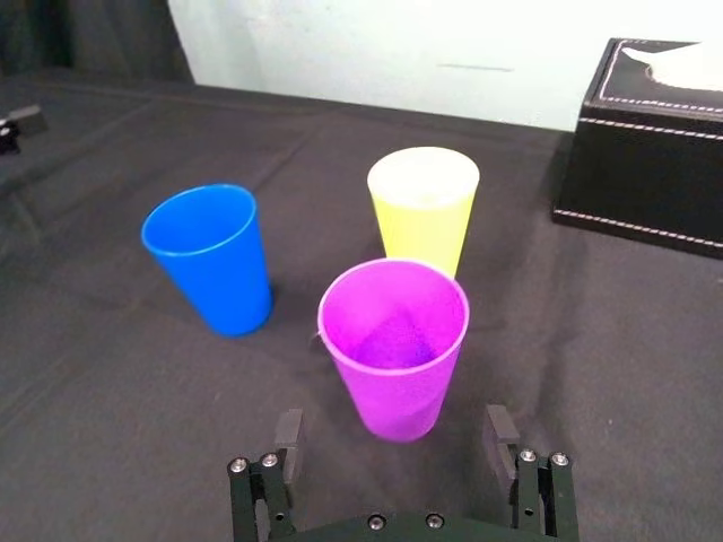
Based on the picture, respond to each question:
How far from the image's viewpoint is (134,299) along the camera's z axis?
0.327 metres

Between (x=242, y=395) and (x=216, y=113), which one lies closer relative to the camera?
(x=242, y=395)

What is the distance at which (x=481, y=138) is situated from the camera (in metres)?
0.442

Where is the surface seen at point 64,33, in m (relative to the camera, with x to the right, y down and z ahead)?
(-0.529, -0.431, 0.775)

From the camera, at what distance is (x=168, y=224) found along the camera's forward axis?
266 mm

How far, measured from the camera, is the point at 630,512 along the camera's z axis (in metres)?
0.199

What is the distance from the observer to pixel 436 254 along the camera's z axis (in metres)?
0.269

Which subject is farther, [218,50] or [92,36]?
[218,50]

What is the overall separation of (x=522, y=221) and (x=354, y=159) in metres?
0.177

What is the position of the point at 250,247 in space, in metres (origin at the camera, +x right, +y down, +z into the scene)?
(-0.065, -0.017, 0.251)

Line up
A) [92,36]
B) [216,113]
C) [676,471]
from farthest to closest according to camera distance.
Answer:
1. [92,36]
2. [216,113]
3. [676,471]

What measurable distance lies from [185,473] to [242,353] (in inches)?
3.01

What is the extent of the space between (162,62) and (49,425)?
2.472 feet

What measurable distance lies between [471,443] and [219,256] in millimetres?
164

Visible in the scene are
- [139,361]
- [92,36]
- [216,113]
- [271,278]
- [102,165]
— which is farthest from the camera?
[92,36]

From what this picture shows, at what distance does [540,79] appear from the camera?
0.656m

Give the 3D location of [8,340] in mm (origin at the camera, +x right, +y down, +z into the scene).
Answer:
(-251, 44, 309)

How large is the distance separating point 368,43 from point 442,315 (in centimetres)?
67.3

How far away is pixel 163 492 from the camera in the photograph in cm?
22.4

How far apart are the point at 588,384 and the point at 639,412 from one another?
2.8 centimetres

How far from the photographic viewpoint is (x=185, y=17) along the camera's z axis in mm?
889

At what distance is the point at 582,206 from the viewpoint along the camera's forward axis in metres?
0.323

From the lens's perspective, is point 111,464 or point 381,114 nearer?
point 111,464
